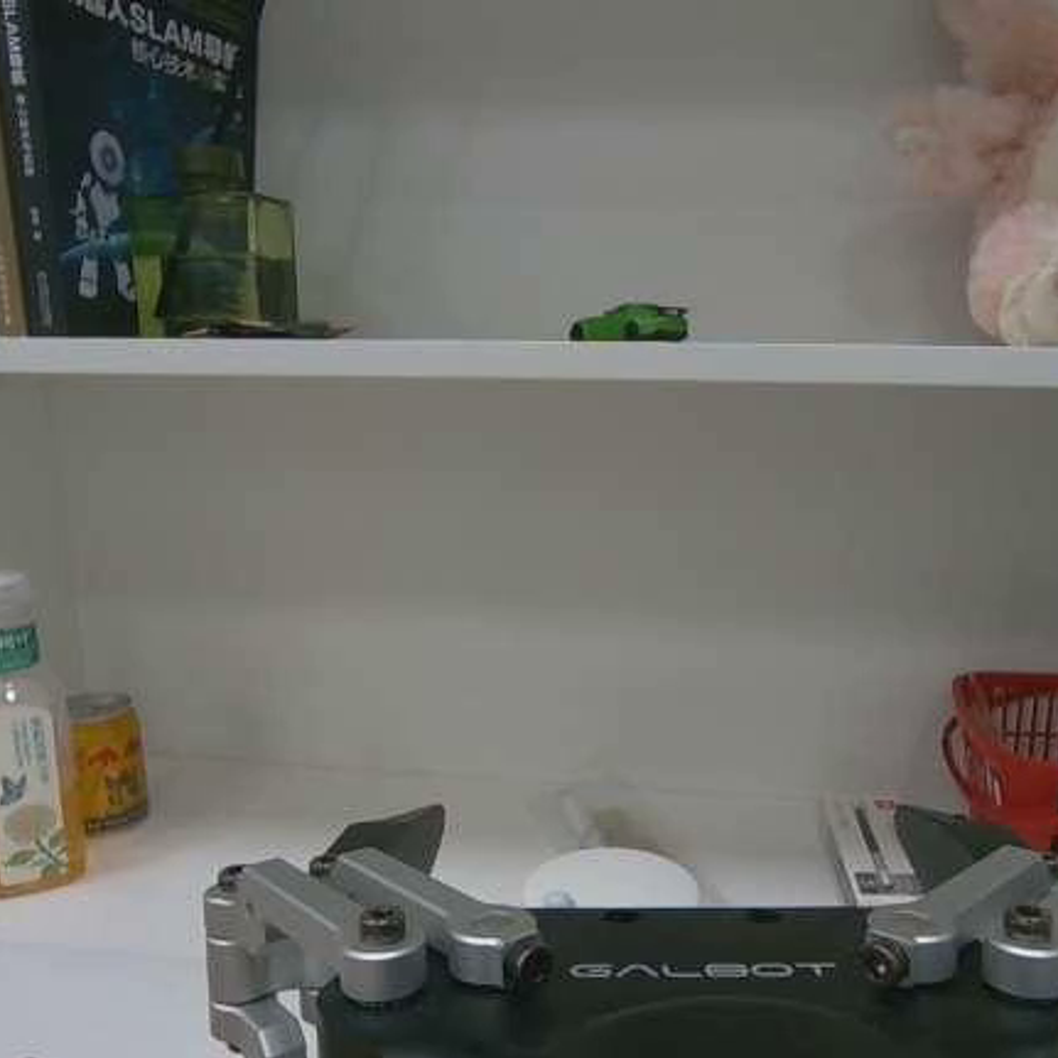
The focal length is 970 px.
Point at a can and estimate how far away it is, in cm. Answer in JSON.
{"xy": [109, 742], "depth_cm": 67.9}
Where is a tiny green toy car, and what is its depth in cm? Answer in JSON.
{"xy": [632, 320], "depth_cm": 56.1}
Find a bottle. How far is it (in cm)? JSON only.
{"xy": [11, 705], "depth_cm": 58.7}
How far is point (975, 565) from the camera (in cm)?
70.3
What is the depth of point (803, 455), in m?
0.699
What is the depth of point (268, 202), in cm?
59.1
